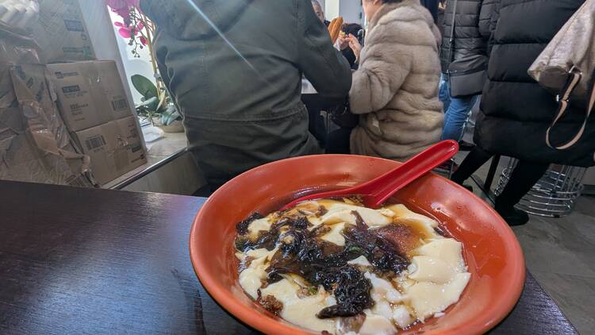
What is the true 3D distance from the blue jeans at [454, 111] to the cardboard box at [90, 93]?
1.98 m
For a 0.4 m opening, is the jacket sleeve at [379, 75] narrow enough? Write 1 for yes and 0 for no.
1
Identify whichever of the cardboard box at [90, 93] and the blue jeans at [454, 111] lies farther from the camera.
The blue jeans
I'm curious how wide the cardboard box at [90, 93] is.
0.30 m
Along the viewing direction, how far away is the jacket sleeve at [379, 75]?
1.32 m
